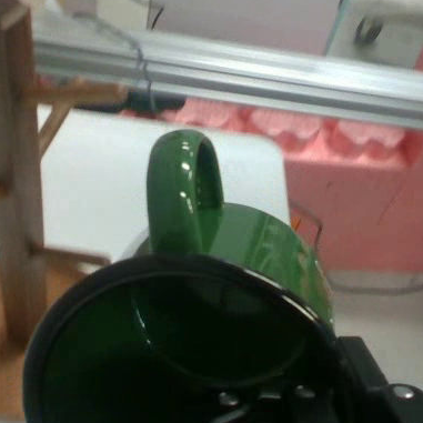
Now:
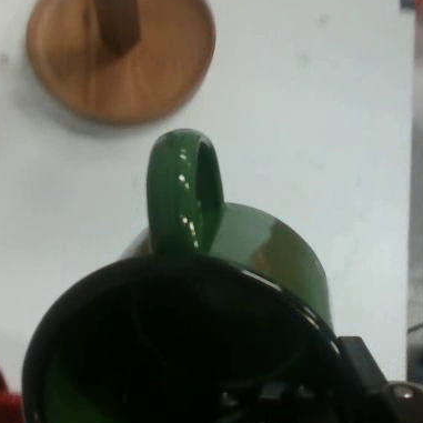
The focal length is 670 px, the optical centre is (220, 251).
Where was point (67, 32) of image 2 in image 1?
out of view
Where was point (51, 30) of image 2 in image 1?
out of view
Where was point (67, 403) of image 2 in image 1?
moved
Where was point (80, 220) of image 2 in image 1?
out of view
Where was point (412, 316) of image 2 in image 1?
out of view
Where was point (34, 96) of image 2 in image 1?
out of view
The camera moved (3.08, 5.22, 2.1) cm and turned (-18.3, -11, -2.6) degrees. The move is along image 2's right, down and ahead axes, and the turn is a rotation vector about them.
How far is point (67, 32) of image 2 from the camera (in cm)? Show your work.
Match in image 1: out of view, so can't triangulate
Estimated depth ≈ 53.6 cm
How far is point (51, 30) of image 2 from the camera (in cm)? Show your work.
Match in image 1: out of view, so can't triangulate
Estimated depth ≈ 53.3 cm
